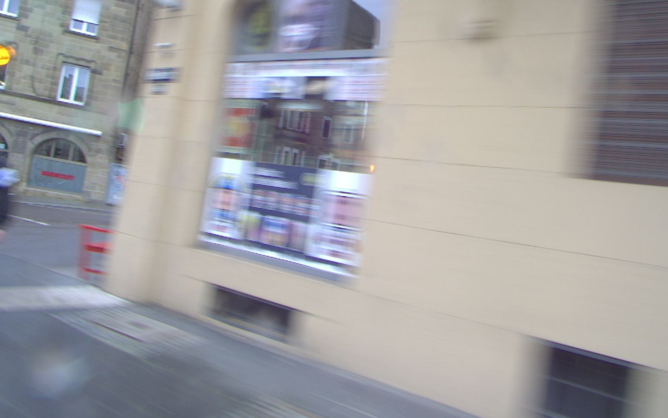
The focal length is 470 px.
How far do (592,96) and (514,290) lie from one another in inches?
57.7

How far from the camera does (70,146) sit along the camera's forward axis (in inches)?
1142

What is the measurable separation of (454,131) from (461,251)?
0.93m

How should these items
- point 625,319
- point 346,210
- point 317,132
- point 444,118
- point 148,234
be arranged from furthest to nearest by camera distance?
point 317,132
point 148,234
point 346,210
point 444,118
point 625,319

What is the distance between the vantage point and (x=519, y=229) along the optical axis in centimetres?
350

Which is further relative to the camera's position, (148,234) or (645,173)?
(148,234)

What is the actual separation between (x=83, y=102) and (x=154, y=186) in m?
21.9

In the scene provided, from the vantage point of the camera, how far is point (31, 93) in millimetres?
23282

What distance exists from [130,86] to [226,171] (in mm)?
23717

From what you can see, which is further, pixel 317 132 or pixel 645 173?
pixel 317 132

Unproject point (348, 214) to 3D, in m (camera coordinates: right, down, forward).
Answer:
(0.14, 0.05, 4.51)

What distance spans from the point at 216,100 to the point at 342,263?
7.90 feet

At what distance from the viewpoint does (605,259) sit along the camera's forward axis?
10.5 ft

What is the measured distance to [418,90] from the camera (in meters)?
4.03

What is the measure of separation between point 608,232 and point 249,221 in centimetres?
339

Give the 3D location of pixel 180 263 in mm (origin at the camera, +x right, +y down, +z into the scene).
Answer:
(-1717, 591, 5300)

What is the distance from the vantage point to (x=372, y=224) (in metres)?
4.11

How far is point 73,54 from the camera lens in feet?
77.8

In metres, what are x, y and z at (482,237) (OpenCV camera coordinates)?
(1.14, 0.21, 3.61)

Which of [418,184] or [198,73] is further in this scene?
[198,73]

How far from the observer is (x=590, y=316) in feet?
10.4

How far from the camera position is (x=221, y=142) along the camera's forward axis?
17.9ft

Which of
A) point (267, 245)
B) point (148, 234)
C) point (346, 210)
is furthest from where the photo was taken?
point (148, 234)
